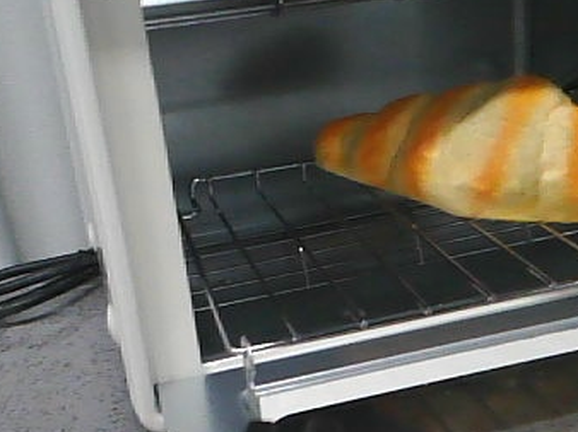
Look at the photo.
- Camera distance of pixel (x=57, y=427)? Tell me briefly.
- Estimated at 38.4 cm.
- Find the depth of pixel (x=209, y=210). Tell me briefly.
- The camera is 53.0 cm from pixel (x=209, y=210).
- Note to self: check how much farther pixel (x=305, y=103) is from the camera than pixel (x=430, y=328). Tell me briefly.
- Pixel (x=305, y=103) sits 16.7 cm further back.
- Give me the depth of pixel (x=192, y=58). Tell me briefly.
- Somewhere near 49.1 cm.
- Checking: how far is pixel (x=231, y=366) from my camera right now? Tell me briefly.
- Around 32.9 cm.
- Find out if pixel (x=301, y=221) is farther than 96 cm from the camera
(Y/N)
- N
